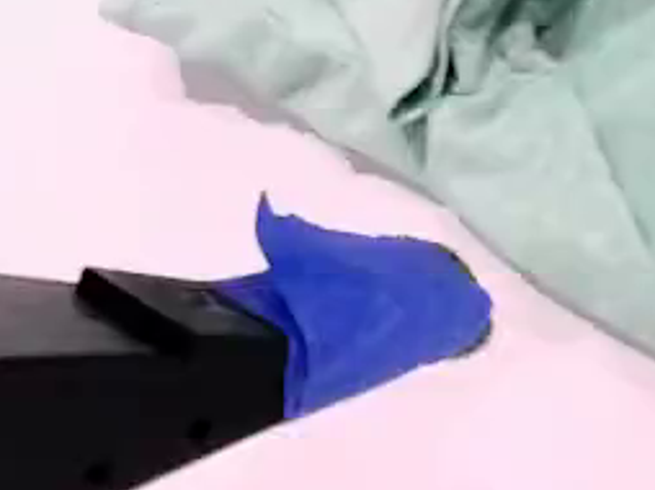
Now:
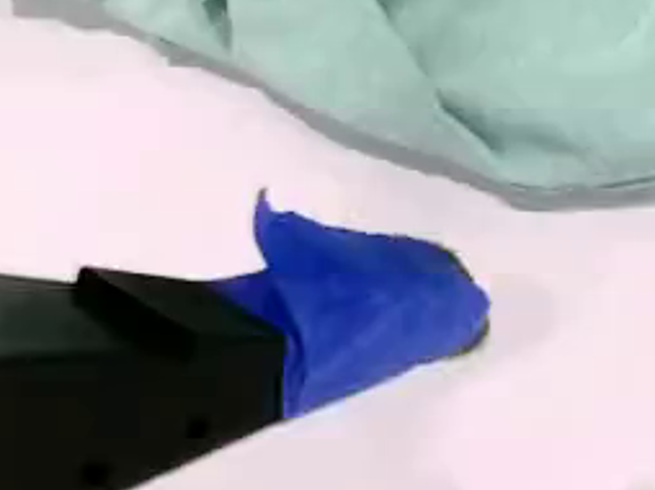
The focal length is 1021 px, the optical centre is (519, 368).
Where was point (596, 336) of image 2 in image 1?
out of view
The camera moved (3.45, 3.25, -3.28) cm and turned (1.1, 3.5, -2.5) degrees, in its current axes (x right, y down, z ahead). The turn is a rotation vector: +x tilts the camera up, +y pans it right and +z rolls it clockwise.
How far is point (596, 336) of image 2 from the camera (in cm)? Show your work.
Same point in image 1: out of view, so can't triangulate
Estimated depth ≈ 18.2 cm
